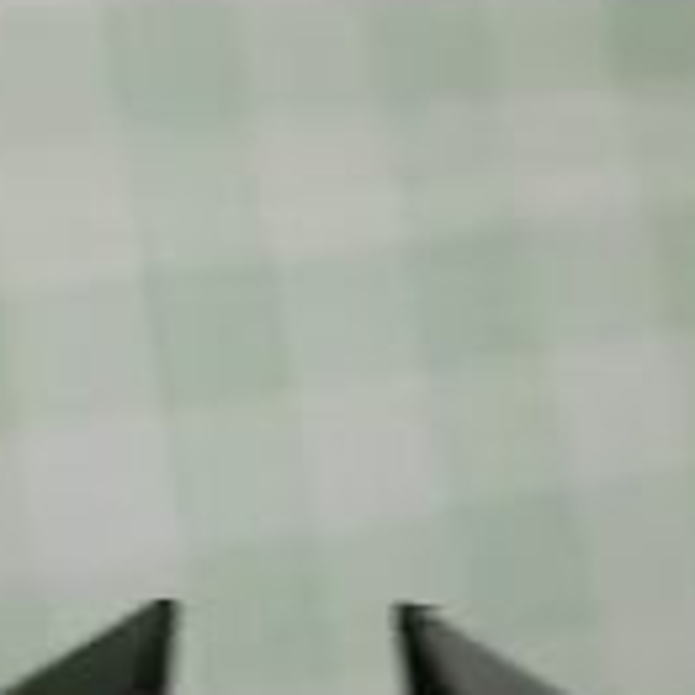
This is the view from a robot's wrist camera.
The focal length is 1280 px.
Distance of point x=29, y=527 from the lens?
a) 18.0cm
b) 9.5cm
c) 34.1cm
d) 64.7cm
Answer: c
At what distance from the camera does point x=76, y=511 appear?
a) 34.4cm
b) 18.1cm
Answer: a
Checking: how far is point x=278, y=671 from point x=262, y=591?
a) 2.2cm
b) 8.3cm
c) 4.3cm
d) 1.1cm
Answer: a
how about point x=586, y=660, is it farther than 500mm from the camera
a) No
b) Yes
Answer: a
